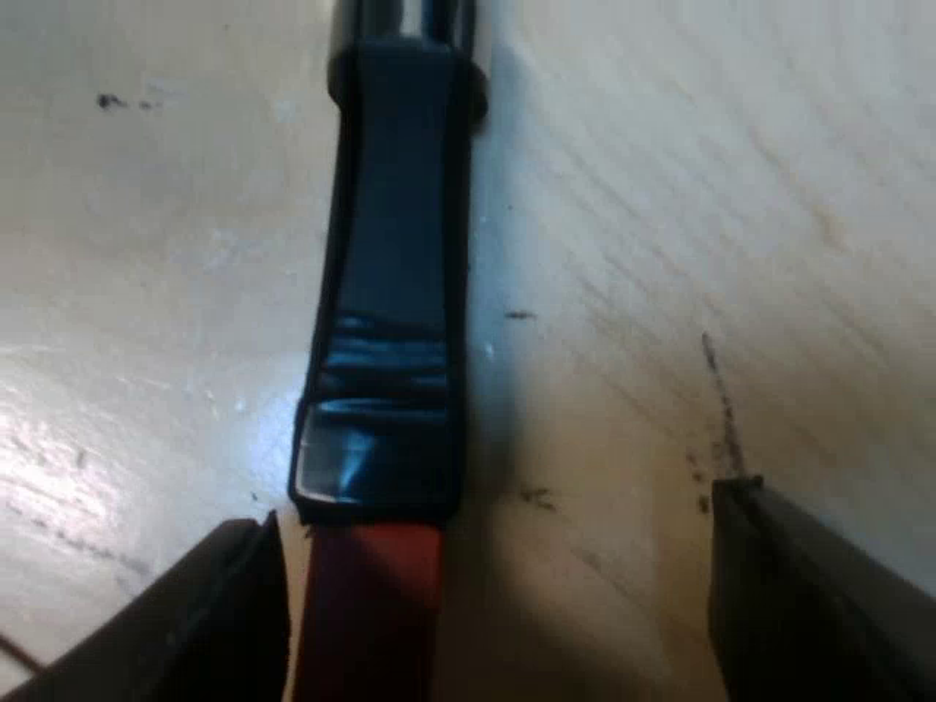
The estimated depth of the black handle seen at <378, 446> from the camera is 13 centimetres.
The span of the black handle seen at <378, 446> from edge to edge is 2 centimetres.
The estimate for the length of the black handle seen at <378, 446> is 7 centimetres.
